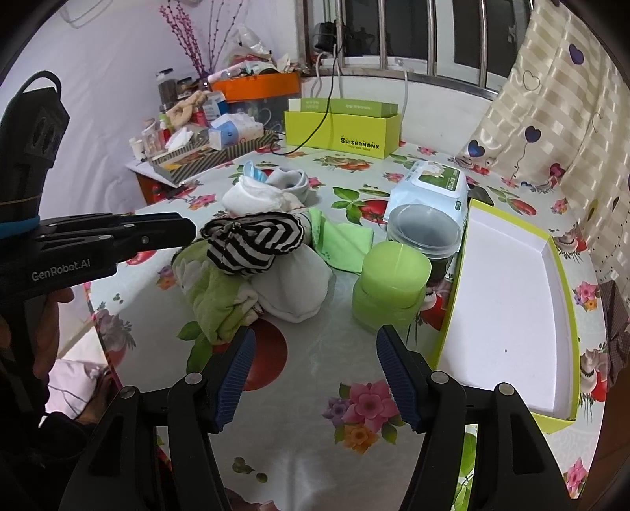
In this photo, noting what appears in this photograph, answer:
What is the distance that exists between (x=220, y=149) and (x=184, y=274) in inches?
19.67

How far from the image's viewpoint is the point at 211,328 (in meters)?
0.172

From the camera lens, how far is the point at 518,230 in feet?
0.861

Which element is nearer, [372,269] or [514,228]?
[372,269]

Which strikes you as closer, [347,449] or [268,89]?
[347,449]

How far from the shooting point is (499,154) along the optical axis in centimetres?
41.6

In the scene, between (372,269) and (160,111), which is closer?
(372,269)

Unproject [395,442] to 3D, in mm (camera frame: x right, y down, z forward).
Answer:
(55, 119, 126)

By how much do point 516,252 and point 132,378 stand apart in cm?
47.6

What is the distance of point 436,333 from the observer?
186mm

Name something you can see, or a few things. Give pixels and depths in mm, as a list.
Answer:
- tray (507, 298): 200 mm
- striped cloth (251, 239): 173 mm
- flowered worktop (315, 393): 157 mm

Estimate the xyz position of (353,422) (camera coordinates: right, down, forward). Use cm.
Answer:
(2.7, 10.6, 14.0)

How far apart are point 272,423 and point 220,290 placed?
4.33 inches

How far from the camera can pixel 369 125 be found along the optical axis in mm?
450

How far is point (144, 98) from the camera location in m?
0.684

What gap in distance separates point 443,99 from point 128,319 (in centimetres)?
76.4

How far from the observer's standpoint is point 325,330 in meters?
0.196

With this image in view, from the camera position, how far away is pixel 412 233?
0.195 m
